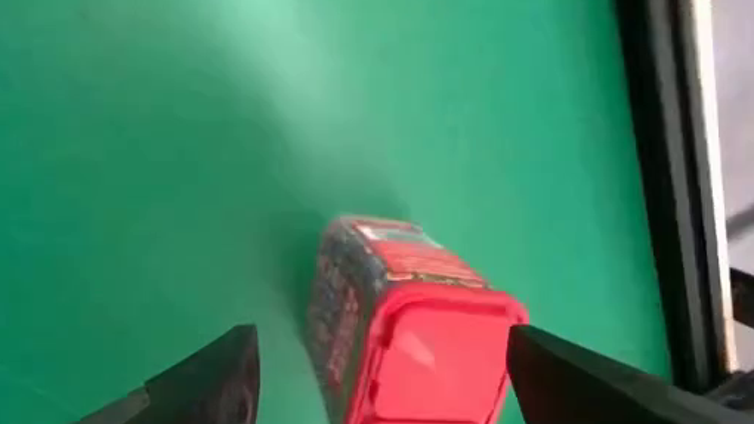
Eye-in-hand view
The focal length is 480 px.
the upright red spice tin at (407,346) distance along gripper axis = 0.013 metres
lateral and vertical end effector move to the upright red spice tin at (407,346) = right 0.005 metres, down 0.008 metres
